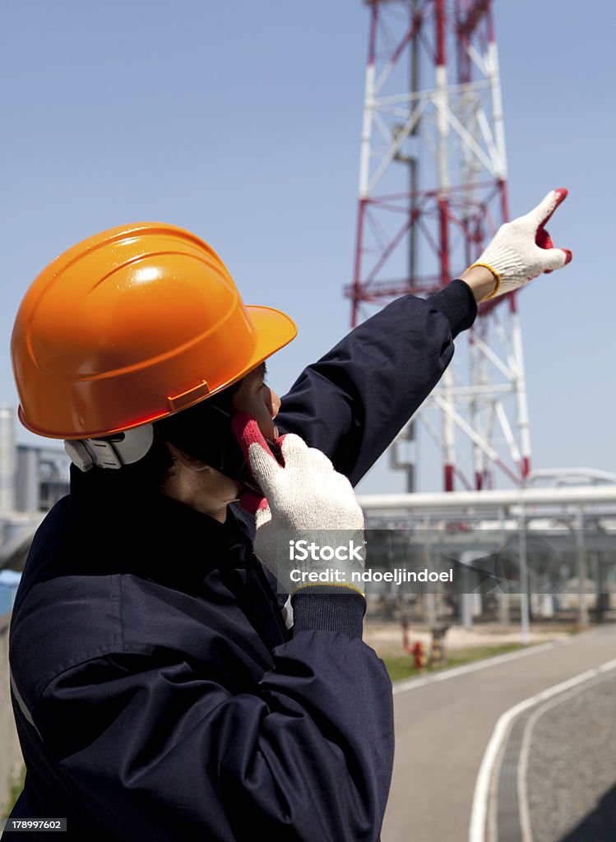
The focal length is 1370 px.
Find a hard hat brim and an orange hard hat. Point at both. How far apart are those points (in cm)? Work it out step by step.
Hard hat brim: pixel (263, 348), depth: about 137.0 cm
Orange hard hat: pixel (132, 334), depth: about 125.5 cm
Difference across the image: about 11.6 cm
Depth difference = 137.0 - 125.5 = 11.5 cm
Straight-line distance = sqrt(difference across the image^2 + depth difference^2) = sqrt(11.6^2 + 11.5^2) = 16.3 cm
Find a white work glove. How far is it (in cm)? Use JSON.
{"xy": [302, 514], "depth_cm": 119.1}
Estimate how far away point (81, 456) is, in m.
1.282
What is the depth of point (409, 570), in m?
1.470
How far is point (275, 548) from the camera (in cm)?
121.8
